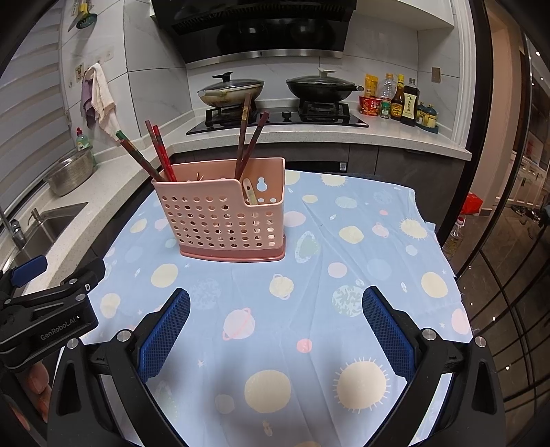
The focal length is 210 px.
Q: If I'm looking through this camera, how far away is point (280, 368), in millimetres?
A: 211 mm.
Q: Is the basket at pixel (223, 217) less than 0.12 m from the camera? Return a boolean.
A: False
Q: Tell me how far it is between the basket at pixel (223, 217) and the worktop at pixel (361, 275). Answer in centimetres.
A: 22.0 cm.
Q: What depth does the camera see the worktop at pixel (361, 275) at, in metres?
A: 0.303 m.
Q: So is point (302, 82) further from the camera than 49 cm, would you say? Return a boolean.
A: True
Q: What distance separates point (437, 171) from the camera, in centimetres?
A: 73.0 cm.
